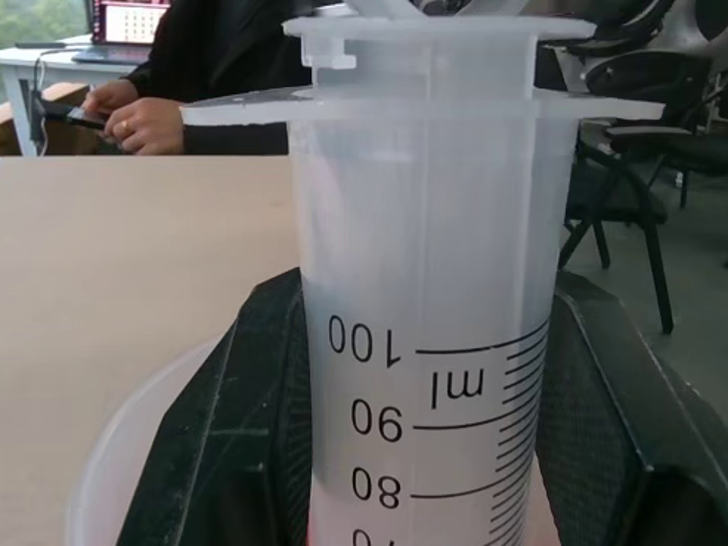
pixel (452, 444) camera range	7.4 centimeters
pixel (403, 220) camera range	6.6 centimeters
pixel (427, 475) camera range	7.6 centimeters
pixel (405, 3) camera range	6.8 centimeters
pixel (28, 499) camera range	19.9 centimeters
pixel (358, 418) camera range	7.6 centimeters
